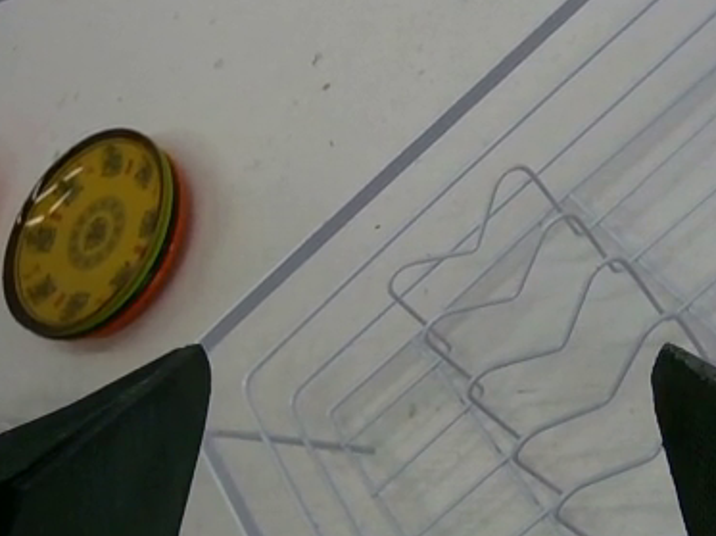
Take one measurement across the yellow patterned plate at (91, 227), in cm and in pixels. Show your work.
Actual span ~ 15.0 cm
Opposite edges: (29, 329), (148, 139)
Span in the image = sqrt((148 - 29)**2 + (329 - 139)**2) = 224 px
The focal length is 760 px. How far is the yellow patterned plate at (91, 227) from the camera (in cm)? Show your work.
Depth = focal length * actual span / span in the image = 760 * 15.0 / 224 = 50.9 cm
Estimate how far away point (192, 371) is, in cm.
14.0
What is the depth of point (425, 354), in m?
0.405
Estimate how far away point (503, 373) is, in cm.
38.3
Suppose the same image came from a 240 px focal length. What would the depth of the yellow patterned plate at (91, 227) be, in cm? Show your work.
Depth = focal length * actual span / span in the image = 240 * 15.0 / 224 = 16.1 cm
